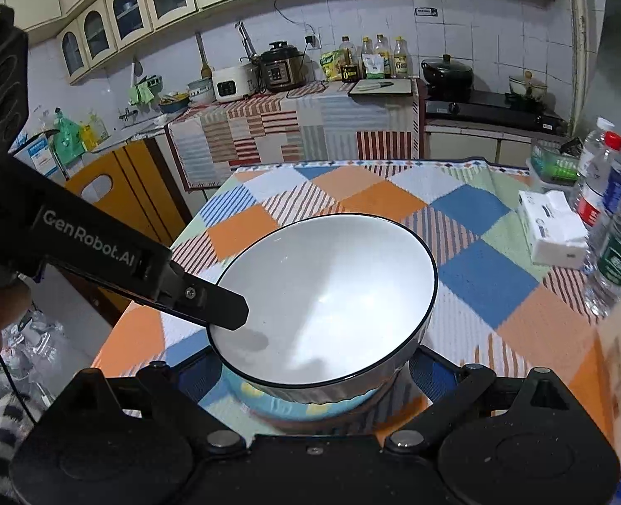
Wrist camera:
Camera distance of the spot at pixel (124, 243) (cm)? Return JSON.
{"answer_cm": 8.6}
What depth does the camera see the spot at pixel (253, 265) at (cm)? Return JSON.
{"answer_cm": 17.3}
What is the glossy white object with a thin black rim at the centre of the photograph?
It is a bowl.
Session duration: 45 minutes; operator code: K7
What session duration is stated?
45 minutes
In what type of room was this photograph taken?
A kitchen
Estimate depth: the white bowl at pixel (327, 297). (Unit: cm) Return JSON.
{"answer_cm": 16.3}
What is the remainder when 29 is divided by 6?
The remainder is 5.
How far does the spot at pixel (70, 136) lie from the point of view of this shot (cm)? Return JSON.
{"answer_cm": 173.1}
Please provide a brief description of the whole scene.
A black gripper is positioned around a large white bowl that rests on a table covered with a colourful patchwork-patterned cloth. Plastic bottles and a tissue box stand on the right side of the table. Behind it are counters holding cooking appliances, bottles and pots, with wall cabinets above on the left.
